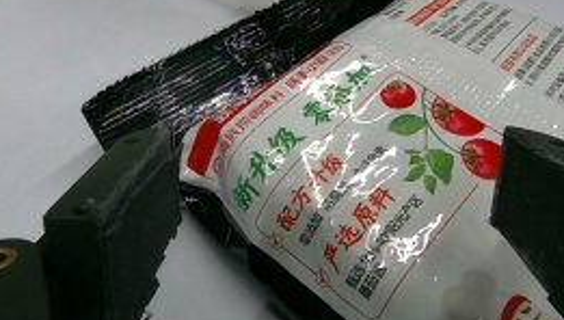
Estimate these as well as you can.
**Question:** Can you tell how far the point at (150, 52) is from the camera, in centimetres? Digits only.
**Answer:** 20.5

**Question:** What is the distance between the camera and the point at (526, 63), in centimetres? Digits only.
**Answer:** 14.6

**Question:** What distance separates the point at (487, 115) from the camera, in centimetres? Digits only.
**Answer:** 13.5

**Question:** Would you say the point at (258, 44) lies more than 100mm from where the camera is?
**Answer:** yes

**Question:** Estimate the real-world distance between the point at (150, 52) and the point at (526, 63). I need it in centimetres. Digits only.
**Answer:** 14.9

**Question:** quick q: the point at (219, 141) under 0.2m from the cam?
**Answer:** yes

